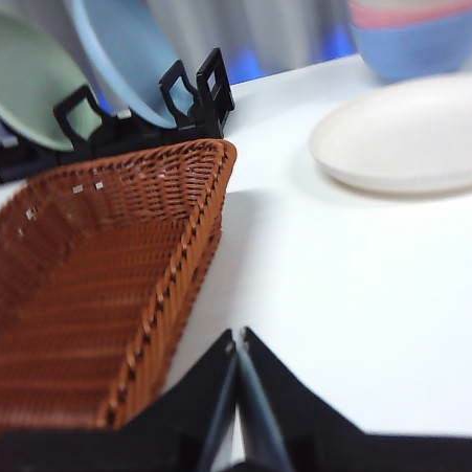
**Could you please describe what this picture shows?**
A robot gripper is over a white table with an empty brown woven basket, a white plate, a black rack holding green and blue dishes, and some stacked bowls in the background.

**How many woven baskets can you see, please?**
There is one woven basket.

**For the fingers to point straight at the white plate located at column 440, row 130, how much horizontal and vertical travel is needed (cm)? Reply in plain English.**
Getting the TCP in line with the white plate located at column 440, row 130 takes 18.5 cm right and 1.7 cm up.

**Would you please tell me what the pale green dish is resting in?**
A black rack

**How far must the end effector move forward until its tips are level with the white plate located at column 440, row 130 (cm)? Reply in plain English.**
Ignoring sideways offset, the white plate located at column 440, row 130 is ahead of the fingertips along the approach axis by 34.0 cm.

